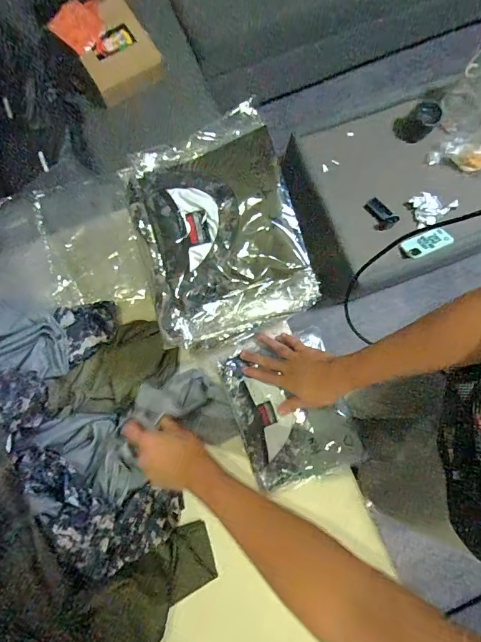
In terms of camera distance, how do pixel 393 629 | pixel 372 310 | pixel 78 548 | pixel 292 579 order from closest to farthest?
pixel 393 629 → pixel 292 579 → pixel 78 548 → pixel 372 310

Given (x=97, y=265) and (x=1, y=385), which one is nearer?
(x=1, y=385)

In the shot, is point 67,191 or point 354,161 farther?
point 354,161

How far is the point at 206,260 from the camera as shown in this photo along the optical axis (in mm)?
473

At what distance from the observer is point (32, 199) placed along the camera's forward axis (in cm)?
73.2

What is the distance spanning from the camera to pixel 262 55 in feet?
4.683

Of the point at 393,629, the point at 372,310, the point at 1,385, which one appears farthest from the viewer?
the point at 372,310

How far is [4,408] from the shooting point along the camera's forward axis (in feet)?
1.919

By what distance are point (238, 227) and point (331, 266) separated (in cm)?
91.8

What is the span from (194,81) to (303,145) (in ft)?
1.607

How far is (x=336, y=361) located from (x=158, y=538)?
39.6 centimetres

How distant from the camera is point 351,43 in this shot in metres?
1.510

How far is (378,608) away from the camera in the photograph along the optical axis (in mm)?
327

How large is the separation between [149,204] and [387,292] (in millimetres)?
1144

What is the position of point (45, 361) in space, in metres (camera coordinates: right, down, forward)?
(-0.324, 0.067, 0.644)

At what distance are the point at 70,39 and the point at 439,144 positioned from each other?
3.882 feet

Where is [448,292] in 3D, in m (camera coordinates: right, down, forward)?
(0.750, -0.102, 1.397)

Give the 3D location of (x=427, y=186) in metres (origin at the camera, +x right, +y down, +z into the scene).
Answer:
(0.605, -0.434, 1.250)

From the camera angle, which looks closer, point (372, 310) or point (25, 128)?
point (25, 128)

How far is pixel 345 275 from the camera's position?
1335mm

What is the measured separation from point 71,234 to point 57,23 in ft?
2.736

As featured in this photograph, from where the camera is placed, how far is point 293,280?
475 mm

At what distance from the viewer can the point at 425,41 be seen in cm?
167.4
